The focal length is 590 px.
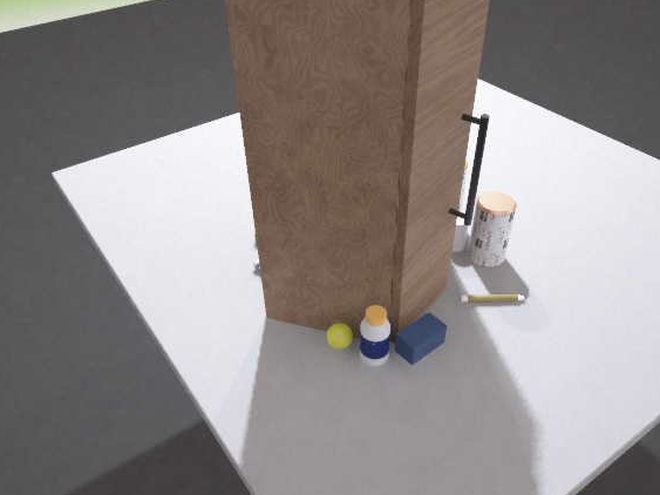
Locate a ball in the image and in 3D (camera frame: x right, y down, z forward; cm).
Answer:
(339, 336), at (1.4, 13.3, 87.8)

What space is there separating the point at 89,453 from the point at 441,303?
4.107 ft

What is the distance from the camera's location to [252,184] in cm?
79.1

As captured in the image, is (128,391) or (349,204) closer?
(349,204)

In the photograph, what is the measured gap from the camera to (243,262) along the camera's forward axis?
3.502 ft

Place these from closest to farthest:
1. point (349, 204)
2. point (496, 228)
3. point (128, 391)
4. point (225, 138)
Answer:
point (349, 204) → point (496, 228) → point (225, 138) → point (128, 391)

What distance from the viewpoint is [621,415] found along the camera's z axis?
31.61 inches

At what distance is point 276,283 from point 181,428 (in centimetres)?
105.4

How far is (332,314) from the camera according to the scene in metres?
0.904

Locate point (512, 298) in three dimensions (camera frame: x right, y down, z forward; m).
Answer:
(0.300, 0.084, 0.967)

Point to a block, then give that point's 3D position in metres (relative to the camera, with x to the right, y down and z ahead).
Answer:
(420, 338), at (0.133, 0.134, 0.867)

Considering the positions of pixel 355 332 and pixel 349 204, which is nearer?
pixel 349 204

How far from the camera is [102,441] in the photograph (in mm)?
1728

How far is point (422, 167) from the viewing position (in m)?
0.728

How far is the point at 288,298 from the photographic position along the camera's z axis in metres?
0.911

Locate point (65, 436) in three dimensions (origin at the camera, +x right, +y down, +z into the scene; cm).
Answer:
(-79.4, 56.7, 174.2)

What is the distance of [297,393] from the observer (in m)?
0.841

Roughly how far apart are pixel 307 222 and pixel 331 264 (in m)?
0.076

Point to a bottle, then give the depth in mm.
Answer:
(374,337), 837 mm

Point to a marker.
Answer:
(490, 298)

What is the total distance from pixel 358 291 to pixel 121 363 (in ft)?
4.485
